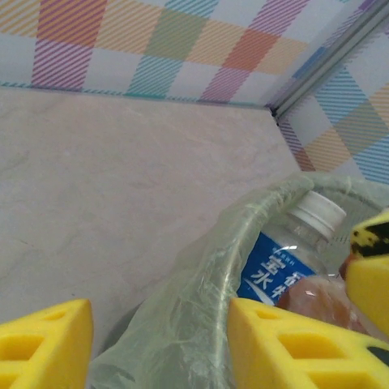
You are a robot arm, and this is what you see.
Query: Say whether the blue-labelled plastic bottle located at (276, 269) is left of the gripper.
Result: no
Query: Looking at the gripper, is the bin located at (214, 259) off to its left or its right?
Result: right
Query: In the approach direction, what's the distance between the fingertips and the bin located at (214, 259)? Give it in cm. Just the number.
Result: 6.5
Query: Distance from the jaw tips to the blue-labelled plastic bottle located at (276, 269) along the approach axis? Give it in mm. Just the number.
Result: 88
